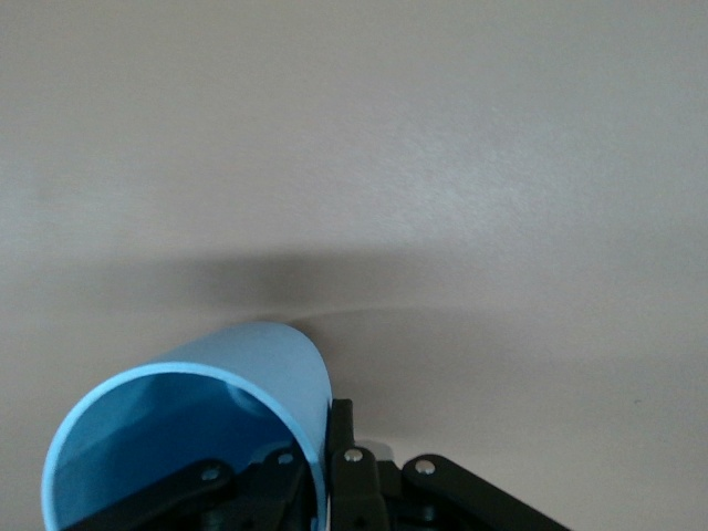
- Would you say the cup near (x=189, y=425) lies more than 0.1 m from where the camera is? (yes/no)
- yes
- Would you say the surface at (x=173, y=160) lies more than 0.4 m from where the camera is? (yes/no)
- no
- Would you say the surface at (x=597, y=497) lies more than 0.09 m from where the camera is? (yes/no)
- yes
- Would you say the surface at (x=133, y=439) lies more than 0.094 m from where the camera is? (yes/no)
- yes
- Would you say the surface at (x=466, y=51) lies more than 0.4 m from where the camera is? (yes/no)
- no
